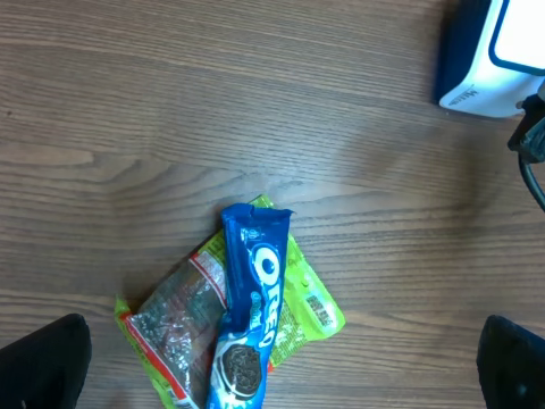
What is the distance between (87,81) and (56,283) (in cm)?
17.6

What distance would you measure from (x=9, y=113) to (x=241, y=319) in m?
0.259

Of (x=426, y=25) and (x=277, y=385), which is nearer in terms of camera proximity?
(x=277, y=385)

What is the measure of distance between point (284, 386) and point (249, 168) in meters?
0.208

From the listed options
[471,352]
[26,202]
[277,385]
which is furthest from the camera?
[277,385]

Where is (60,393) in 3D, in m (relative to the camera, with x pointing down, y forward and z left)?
(0.044, 0.085, 0.049)

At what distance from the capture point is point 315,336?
1.104ft

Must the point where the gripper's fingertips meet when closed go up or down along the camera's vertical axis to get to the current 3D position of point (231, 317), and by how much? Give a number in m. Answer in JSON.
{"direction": "down", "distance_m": 0.056}

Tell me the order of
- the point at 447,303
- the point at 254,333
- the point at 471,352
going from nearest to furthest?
the point at 471,352 < the point at 254,333 < the point at 447,303

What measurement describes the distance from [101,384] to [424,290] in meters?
0.315

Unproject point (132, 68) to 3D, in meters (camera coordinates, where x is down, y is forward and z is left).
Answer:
(-0.120, 0.328, 0.124)

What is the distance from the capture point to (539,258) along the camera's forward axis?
397 millimetres

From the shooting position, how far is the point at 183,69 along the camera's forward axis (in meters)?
0.335

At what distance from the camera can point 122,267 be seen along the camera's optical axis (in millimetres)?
323

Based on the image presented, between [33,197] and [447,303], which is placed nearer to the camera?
[33,197]

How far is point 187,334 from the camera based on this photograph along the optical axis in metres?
0.296

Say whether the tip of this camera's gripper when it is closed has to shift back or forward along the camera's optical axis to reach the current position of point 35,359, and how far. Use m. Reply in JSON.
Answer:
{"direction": "back", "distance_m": 0.019}

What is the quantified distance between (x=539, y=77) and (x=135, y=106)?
362mm

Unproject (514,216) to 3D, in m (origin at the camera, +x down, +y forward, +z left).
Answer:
(0.013, 0.392, -0.263)

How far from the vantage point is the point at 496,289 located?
0.387 m

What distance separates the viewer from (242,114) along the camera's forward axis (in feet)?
1.128

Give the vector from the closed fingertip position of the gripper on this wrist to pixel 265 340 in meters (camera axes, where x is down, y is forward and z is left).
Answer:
(0.073, 0.195, 0.007)

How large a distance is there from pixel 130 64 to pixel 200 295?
21.1 centimetres

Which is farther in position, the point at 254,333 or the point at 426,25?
the point at 426,25

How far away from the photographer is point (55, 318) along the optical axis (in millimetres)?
313

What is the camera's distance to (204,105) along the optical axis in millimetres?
338

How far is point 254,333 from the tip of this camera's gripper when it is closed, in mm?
201
